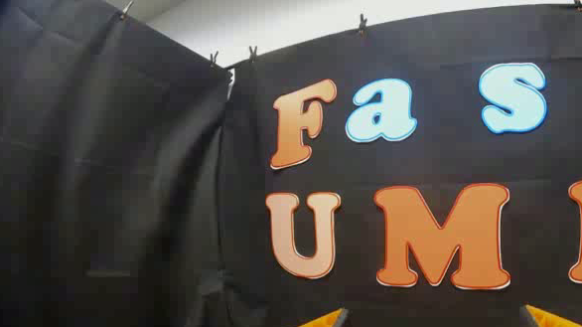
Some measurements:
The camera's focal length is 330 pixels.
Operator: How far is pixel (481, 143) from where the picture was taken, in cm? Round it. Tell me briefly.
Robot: Pixel (481, 143) sits 72 cm from the camera.
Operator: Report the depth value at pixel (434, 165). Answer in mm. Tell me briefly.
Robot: Pixel (434, 165) lies at roughly 792 mm from the camera.
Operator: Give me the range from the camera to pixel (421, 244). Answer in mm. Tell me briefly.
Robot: In this image, the depth of pixel (421, 244) is roughly 768 mm.
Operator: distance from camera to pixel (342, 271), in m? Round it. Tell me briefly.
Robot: Pixel (342, 271) sits 0.92 m from the camera.
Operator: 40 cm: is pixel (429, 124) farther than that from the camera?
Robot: yes
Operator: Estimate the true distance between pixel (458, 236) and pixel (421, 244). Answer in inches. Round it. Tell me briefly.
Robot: The 3D distance between pixel (458, 236) and pixel (421, 244) comes to 4 in.
